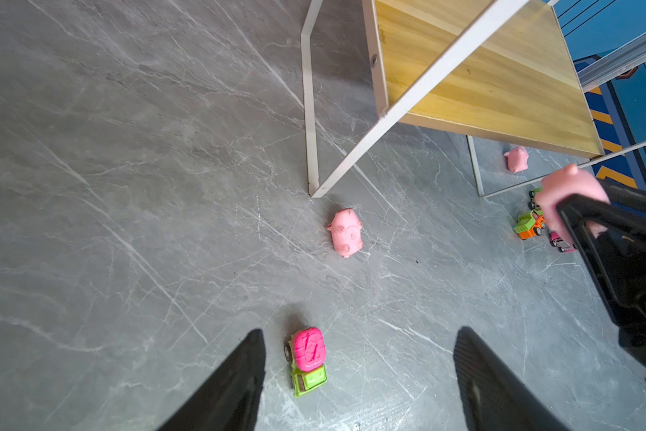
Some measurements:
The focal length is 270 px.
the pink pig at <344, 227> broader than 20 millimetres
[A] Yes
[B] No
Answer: A
